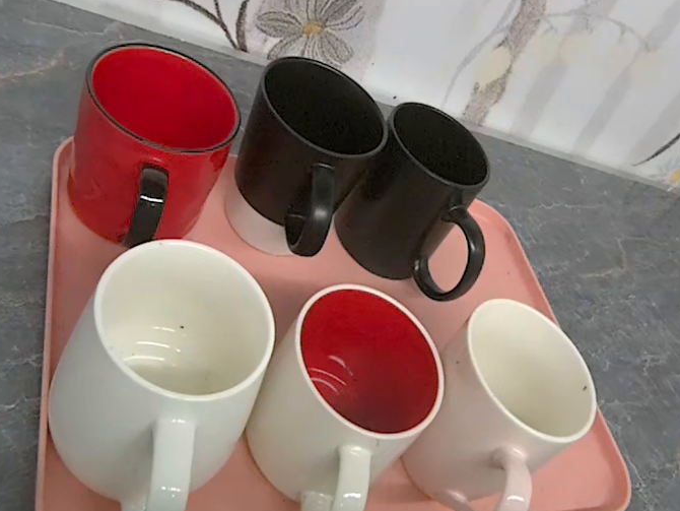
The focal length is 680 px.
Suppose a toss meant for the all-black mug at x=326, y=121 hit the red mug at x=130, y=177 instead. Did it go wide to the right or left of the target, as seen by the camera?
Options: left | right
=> left
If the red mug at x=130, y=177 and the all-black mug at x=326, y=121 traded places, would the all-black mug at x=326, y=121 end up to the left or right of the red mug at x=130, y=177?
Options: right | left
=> left
